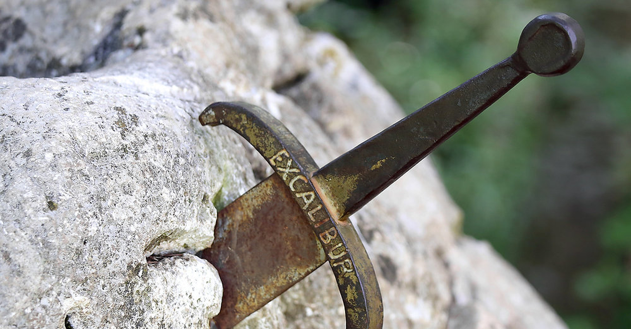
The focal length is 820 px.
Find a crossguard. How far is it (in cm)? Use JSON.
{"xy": [311, 204], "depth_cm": 53.4}
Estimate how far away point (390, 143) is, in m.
0.532
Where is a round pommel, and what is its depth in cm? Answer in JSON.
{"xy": [551, 44], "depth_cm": 47.6}
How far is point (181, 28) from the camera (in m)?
0.725
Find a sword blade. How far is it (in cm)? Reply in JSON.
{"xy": [260, 249], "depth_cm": 57.2}
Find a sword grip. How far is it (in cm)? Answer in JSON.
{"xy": [447, 117], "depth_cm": 51.6}
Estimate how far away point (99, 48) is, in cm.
73.5
